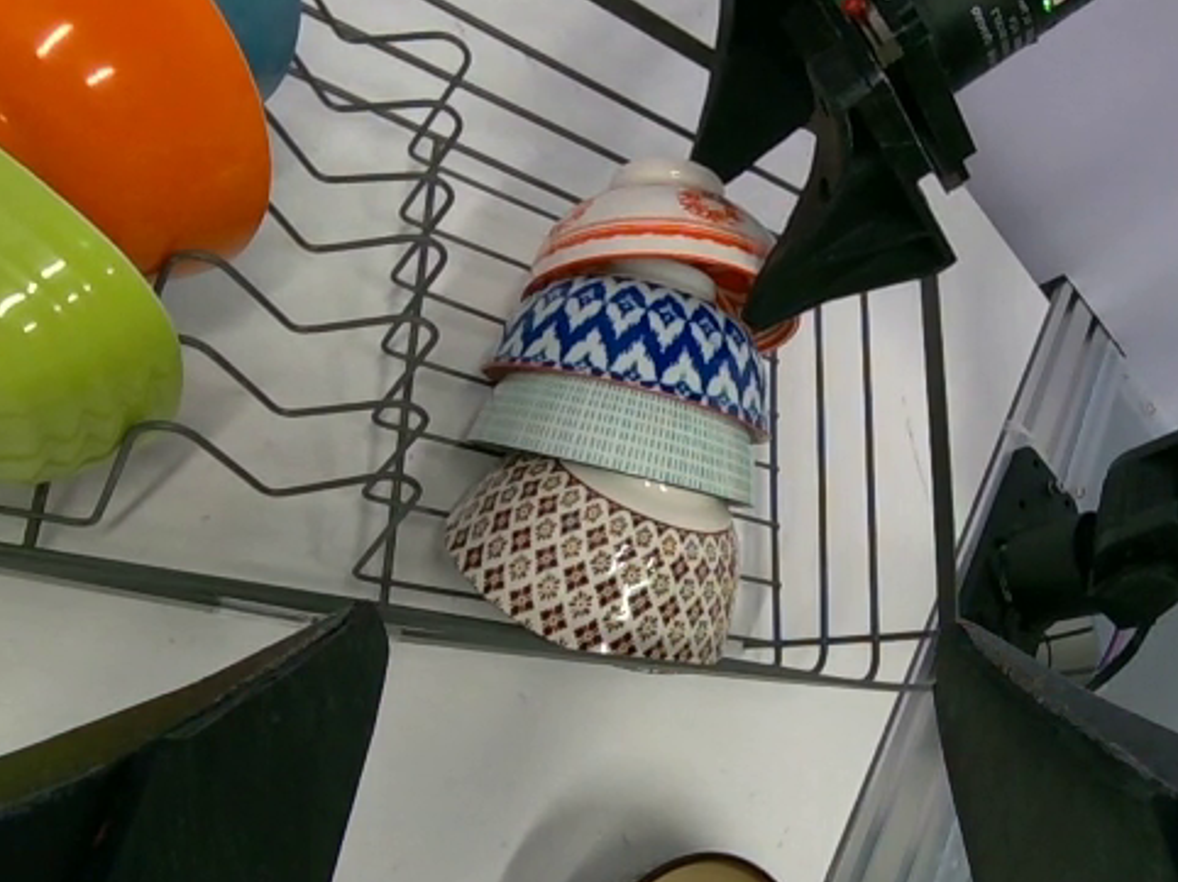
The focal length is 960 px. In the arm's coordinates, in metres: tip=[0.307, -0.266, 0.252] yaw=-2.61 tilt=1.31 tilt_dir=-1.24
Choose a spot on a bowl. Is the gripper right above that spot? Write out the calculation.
Bowl: at (614, 565)
Where the gripper would land: (271, 764)
Offset right in the image ≈ 0.075 m
Offset up in the image ≈ 0.062 m
Image right, in the arm's axes = (cos(yaw), sin(yaw)) = (cos(-2.61), sin(-2.61)) = (-0.862, -0.507)
Image up, in the arm's axes = (-sin(yaw), cos(yaw)) = (0.507, -0.862)
Move = offset right × image right + offset up × image up = 0.075 × (-0.862, -0.507) + 0.062 × (0.507, -0.862) = (-0.033, -0.091) m
Target = tip + move = (0.307, -0.266) + (-0.033, -0.091) = (0.274, -0.357) m
Distance to move = √((-0.033)² + (-0.091)²) = 0.097 m
Lined up (within 0.02 m)? 0.097 ≥ 0.02, so no
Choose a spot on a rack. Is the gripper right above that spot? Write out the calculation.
Rack: at (441, 133)
Where the gripper would land: (271, 764)
Offset right in the image ≈ 0.026 m
Offset up in the image ≈ 0.282 m
Image right, in the arm's axes = (cos(yaw), sin(yaw)) = (cos(-2.61), sin(-2.61)) = (-0.862, -0.507)
Image up, in the arm's axes = (-sin(yaw), cos(yaw)) = (0.507, -0.862)
Move = offset right × image right + offset up × image up = 0.026 × (-0.862, -0.507) + 0.282 × (0.507, -0.862) = (0.121, -0.256) m
Target = tip + move = (0.307, -0.266) + (0.121, -0.256) = (0.428, -0.522) m
Distance to move = √(0.121² + (-0.256)²) = 0.283 m
Lined up (within 0.02 m)? 0.283 ≥ 0.02, so no
